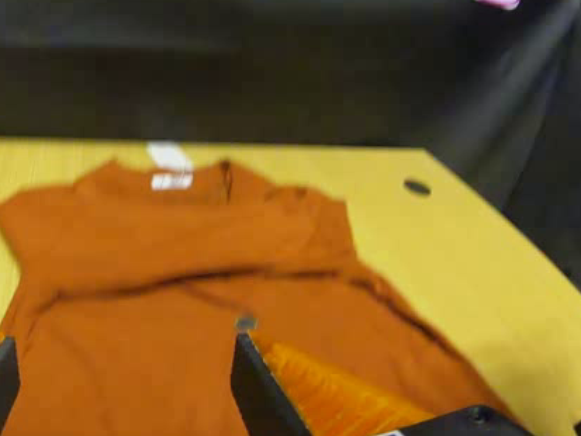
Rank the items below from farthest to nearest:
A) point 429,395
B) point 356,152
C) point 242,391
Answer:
point 356,152, point 429,395, point 242,391

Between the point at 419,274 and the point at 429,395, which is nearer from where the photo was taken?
the point at 429,395

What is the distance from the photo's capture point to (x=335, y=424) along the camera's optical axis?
0.10 m

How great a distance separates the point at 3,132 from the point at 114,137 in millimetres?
168

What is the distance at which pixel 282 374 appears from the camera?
0.12 m

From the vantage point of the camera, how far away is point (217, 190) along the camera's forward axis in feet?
1.86

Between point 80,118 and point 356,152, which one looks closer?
point 80,118

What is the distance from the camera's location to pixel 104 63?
52.4cm

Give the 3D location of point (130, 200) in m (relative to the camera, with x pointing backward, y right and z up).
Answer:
(-0.485, -0.181, 0.021)

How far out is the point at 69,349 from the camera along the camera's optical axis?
30.2cm

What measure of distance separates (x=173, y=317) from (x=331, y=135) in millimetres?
508

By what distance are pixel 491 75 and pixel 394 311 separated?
0.62m

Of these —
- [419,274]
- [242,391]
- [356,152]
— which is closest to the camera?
[242,391]

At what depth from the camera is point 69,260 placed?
0.37 meters

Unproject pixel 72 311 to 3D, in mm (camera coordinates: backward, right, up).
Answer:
(-333, -173, -93)

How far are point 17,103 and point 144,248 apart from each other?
0.33 metres

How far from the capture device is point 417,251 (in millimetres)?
581

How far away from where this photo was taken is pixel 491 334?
1.551 ft

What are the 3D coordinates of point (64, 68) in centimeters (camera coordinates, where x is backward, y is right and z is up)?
(-50.6, -29.2, 22.5)

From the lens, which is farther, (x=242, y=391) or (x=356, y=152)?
(x=356, y=152)

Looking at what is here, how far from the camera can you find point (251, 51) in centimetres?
60.1

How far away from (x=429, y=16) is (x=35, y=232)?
704mm

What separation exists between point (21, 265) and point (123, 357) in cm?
14.3
